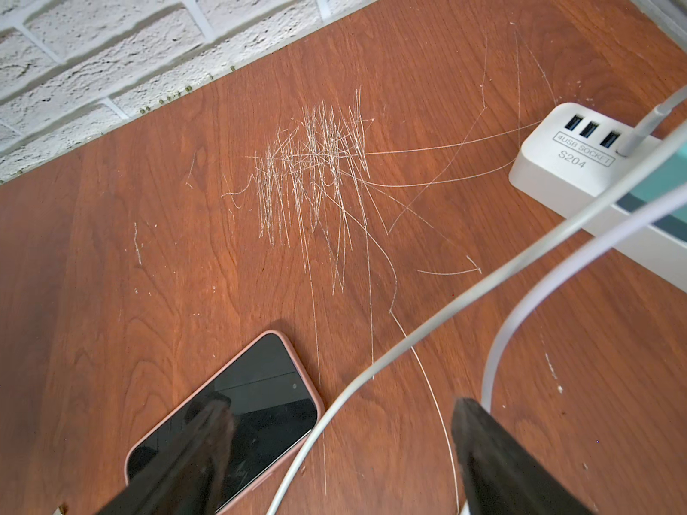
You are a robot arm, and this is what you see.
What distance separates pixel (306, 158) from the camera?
11.0 inches
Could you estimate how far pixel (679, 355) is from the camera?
6.2 inches
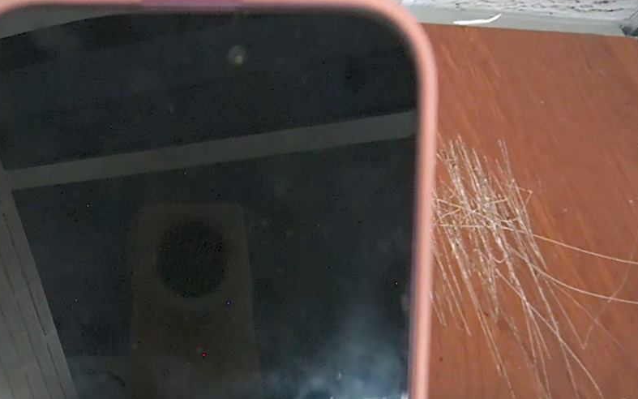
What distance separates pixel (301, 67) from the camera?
3.4 inches
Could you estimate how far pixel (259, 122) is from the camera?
3.4 inches
